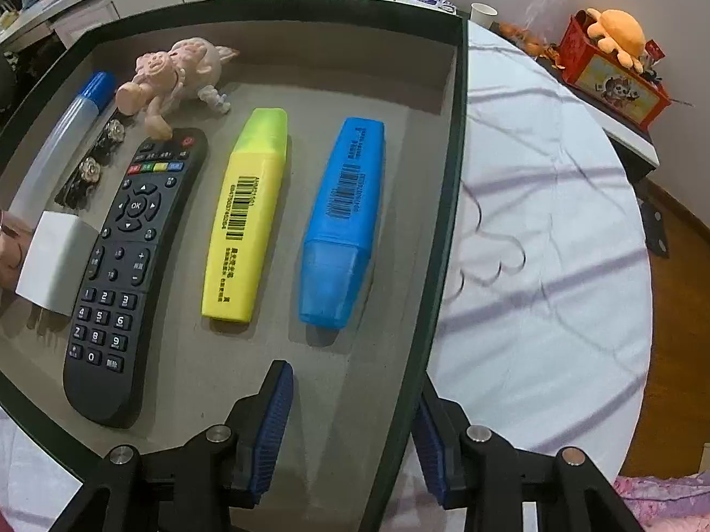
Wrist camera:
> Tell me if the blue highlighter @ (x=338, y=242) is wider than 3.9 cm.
No.
